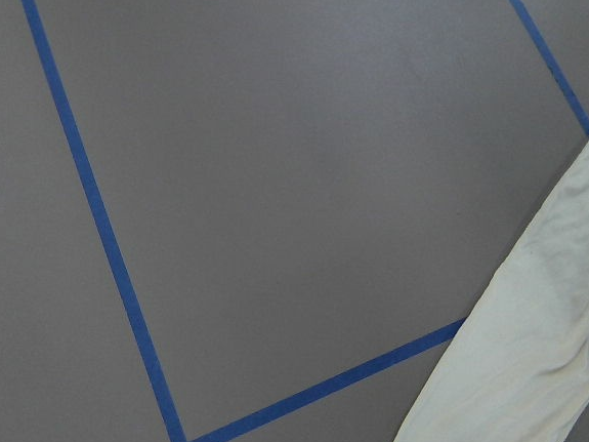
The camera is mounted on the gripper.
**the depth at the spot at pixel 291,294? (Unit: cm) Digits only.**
34.9

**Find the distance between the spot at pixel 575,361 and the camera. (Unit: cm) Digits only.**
35.7

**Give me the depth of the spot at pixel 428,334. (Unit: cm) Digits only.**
35.3

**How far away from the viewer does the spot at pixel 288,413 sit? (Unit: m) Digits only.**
0.329

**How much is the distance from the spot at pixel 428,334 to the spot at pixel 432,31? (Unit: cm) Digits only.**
25.8

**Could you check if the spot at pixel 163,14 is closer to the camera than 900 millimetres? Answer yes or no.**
yes

